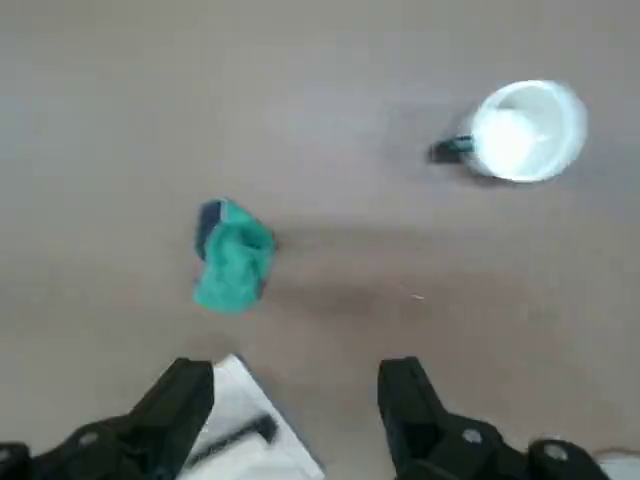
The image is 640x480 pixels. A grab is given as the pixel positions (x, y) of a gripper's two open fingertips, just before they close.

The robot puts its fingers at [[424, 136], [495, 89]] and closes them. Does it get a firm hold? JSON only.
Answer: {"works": false, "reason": "finger_hits_object"}

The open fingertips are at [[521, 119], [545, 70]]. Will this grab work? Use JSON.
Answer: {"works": true}

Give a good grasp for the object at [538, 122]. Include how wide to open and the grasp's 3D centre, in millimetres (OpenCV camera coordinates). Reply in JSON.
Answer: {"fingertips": [[455, 103], [492, 129]], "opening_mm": 49, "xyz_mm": [162, -137, 413]}

